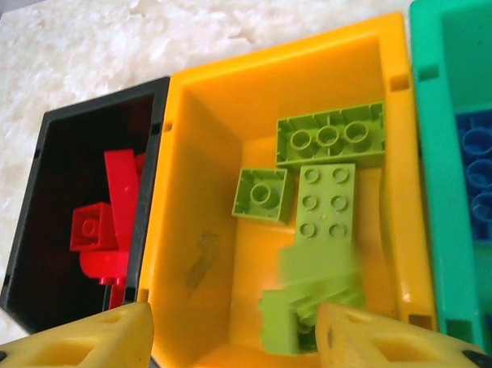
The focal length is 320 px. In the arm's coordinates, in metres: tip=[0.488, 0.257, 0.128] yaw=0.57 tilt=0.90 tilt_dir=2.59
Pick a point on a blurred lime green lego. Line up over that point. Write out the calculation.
Blurred lime green lego: pixel (304, 303)
Spot straight below the gripper: (307, 314)
Offset right in the picture ≈ -0.002 m
Offset up in the picture ≈ 0.005 m
Picture right, in the arm's axes = (cos(yaw), sin(yaw)) = (cos(0.57), sin(0.57)) = (0.842, 0.540)
Picture up, in the arm's axes = (-sin(yaw), cos(yaw)) = (-0.540, 0.842)
Move = offset right · picture right + offset up · picture up = -0.002 · (0.842, 0.540) + 0.005 · (-0.540, 0.842) = (-0.004, 0.003) m
Target = tip + move = (0.488, 0.257) + (-0.004, 0.003) = (0.484, 0.260) m
Distance to move = √((-0.004)² + 0.003²) = 0.005 m
Lined up already (within 0.02 m)? 0.005 < 0.02, so yes
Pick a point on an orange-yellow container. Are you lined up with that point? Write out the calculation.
Orange-yellow container: pixel (209, 163)
Spot straight below the gripper: (307, 314)
Offset right in the picture ≈ -0.051 m
Offset up in the picture ≈ 0.087 m
Picture right, in the arm's axes = (cos(yaw), sin(yaw)) = (cos(0.57), sin(0.57)) = (0.842, 0.540)
Picture up, in the arm's axes = (-sin(yaw), cos(yaw)) = (-0.540, 0.842)
Move = offset right · picture right + offset up · picture up = -0.051 · (0.842, 0.540) + 0.087 · (-0.540, 0.842) = (-0.090, 0.046) m
Target = tip + move = (0.488, 0.257) + (-0.090, 0.046) = (0.398, 0.303) m
Distance to move = √((-0.090)² + 0.046²) = 0.101 m
Lined up (within 0.02 m)? 0.101 ≥ 0.02, so no
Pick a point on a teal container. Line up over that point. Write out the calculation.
Teal container: pixel (436, 163)
Spot straight below the gripper: (307, 314)
Offset right in the picture ≈ 0.062 m
Offset up in the picture ≈ 0.050 m
Picture right, in the arm's axes = (cos(yaw), sin(yaw)) = (cos(0.57), sin(0.57)) = (0.842, 0.540)
Picture up, in the arm's axes = (-sin(yaw), cos(yaw)) = (-0.540, 0.842)
Move = offset right · picture right + offset up · picture up = 0.062 · (0.842, 0.540) + 0.050 · (-0.540, 0.842) = (0.025, 0.076) m
Target = tip + move = (0.488, 0.257) + (0.025, 0.076) = (0.513, 0.333) m
Distance to move = √(0.025² + 0.076²) = 0.080 m
Lined up already (within 0.02 m)? 0.080 ≥ 0.02, so no
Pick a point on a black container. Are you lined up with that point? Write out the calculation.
Black container: pixel (62, 203)
Spot straight below the gripper: (307, 314)
Offset right in the picture ≈ -0.173 m
Offset up in the picture ≈ 0.077 m
Picture right, in the arm's axes = (cos(yaw), sin(yaw)) = (cos(0.57), sin(0.57)) = (0.842, 0.540)
Picture up, in the arm's axes = (-sin(yaw), cos(yaw)) = (-0.540, 0.842)
Move = offset right · picture right + offset up · picture up = -0.173 · (0.842, 0.540) + 0.077 · (-0.540, 0.842) = (-0.187, -0.029) m
Target = tip + move = (0.488, 0.257) + (-0.187, -0.029) = (0.301, 0.228) m
Distance to move = √((-0.187)² + (-0.029)²) = 0.189 m
Lined up (within 0.02 m)? 0.189 ≥ 0.02, so no
